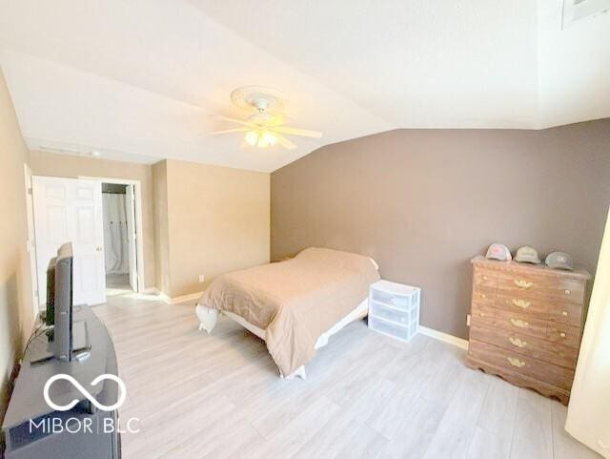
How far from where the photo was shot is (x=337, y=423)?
71.9 inches

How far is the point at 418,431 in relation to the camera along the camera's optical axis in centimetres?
177

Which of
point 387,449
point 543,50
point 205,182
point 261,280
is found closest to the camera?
point 543,50

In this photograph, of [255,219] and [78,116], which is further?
[255,219]

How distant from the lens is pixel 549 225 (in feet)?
7.69

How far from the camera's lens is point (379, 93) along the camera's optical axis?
80.7 inches

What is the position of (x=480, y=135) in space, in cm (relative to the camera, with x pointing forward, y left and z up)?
(265, -179, 96)

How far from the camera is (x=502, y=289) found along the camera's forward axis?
2.25m

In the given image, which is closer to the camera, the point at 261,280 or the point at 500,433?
the point at 500,433

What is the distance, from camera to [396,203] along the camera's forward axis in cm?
332

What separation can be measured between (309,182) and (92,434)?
3.72 m

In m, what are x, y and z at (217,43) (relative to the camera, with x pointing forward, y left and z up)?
(1.55, 0.52, 1.11)

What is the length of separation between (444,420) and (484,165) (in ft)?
7.60

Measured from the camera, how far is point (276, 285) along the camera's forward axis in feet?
8.94

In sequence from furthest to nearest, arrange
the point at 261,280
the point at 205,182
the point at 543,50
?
the point at 205,182 > the point at 261,280 > the point at 543,50

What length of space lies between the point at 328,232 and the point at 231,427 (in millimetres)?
2778

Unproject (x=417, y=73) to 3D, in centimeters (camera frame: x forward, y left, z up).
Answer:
(163, -71, 98)

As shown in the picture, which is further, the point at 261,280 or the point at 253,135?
the point at 261,280

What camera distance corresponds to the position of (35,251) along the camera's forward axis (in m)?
3.39

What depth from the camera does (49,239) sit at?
11.7 feet

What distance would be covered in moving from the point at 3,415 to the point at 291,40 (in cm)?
232

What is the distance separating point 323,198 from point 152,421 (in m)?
3.21

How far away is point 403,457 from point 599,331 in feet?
4.64
